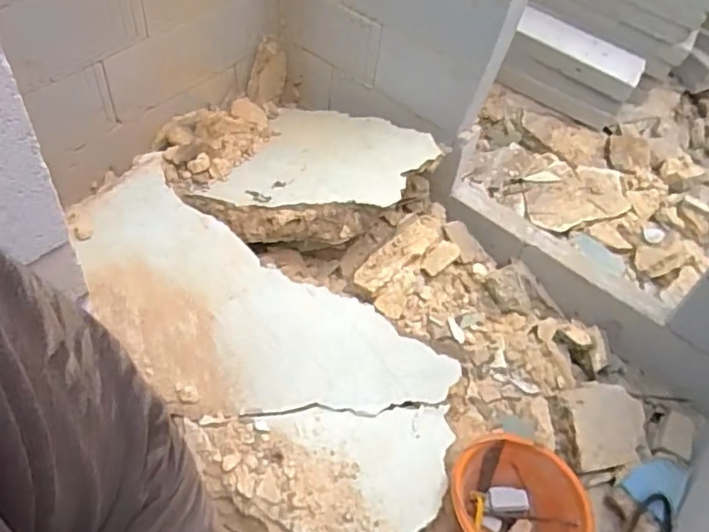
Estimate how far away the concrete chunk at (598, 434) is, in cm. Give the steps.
Edge pixels: (552, 423), (646, 423)
Physical size ≈ 20.5 cm
Apparent size = 646 - 552 = 94 px
Focal length ≈ 600 px
Depth = focal length · physical size / apparent size = 600 · 20.5 / 94 = 130.9 cm
